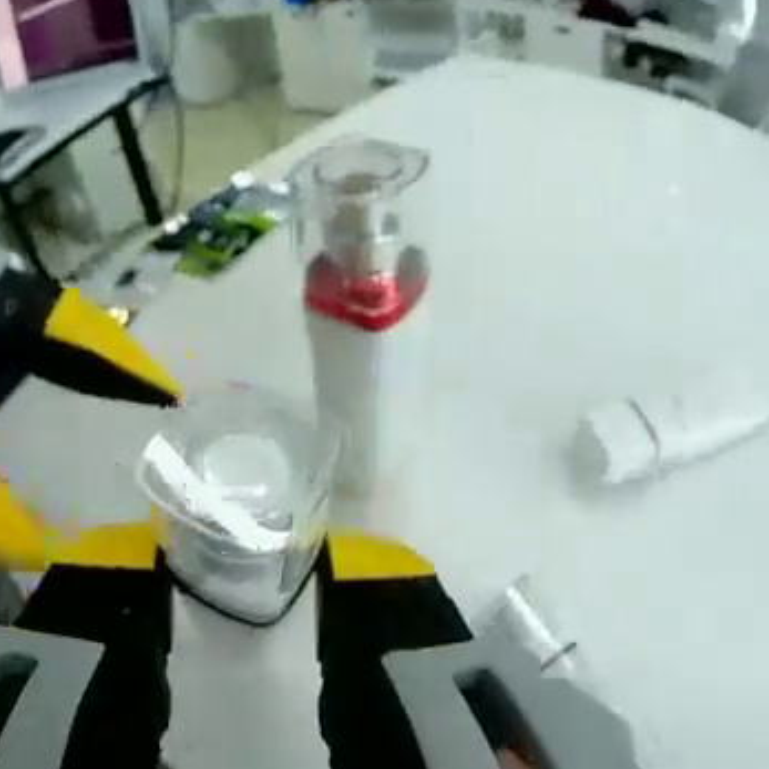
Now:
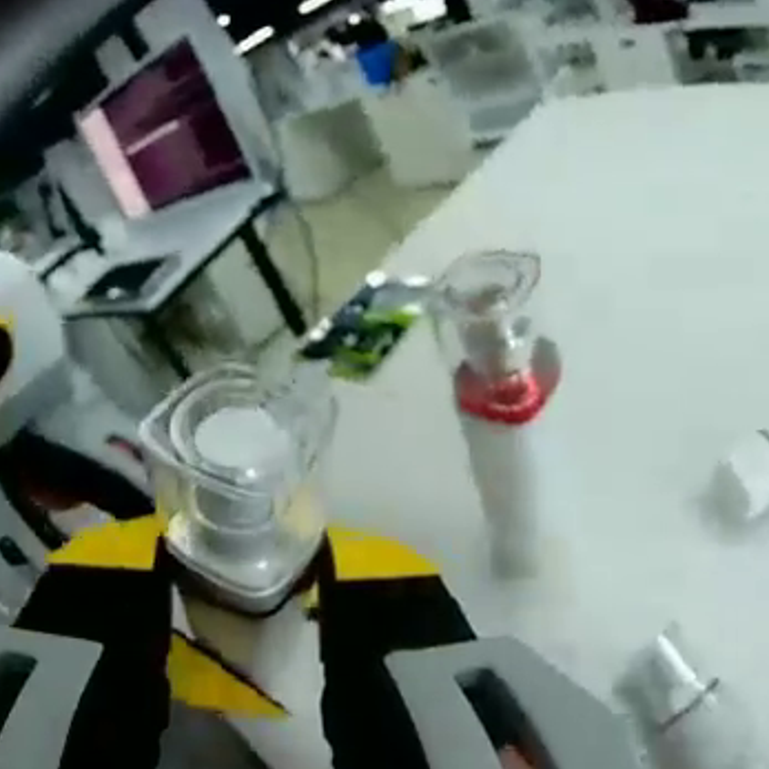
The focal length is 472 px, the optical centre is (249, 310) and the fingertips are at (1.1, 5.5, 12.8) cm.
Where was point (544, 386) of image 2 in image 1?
[407, 295]
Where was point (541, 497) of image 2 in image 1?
[391, 415]
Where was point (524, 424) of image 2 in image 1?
[379, 332]
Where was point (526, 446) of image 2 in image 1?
[379, 357]
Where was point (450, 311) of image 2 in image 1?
[316, 190]
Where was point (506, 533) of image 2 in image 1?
[348, 448]
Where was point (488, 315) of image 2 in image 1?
[358, 200]
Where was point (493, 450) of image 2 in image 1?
[341, 356]
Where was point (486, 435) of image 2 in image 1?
[335, 337]
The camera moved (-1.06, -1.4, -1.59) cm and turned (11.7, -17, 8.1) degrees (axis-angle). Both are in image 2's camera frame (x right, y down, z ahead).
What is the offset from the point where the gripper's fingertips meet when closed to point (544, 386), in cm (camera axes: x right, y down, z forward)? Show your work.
Same point in image 1: (407, 295)
Lens distortion: too large to triangulate
Estimated depth: about 14.2 cm
Right of the camera: about 10.4 cm
Down from the camera: about 2.7 cm
Offset = (right, down, depth) - fingertips = (10.4, 2.7, 14.2) - (1.1, 5.5, 12.8) = (9.3, -2.8, 1.4) cm
Would closing now pinch that exact spot? no
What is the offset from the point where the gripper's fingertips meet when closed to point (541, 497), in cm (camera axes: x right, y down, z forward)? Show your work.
Same point in image 1: (391, 415)
Lens distortion: too large to triangulate
Estimated depth: about 15.7 cm
Right of the camera: about 12.1 cm
Down from the camera: about 7.8 cm
Offset = (right, down, depth) - fingertips = (12.1, 7.8, 15.7) - (1.1, 5.5, 12.8) = (11.0, 2.3, 2.9) cm
Would closing now pinch that exact spot? no
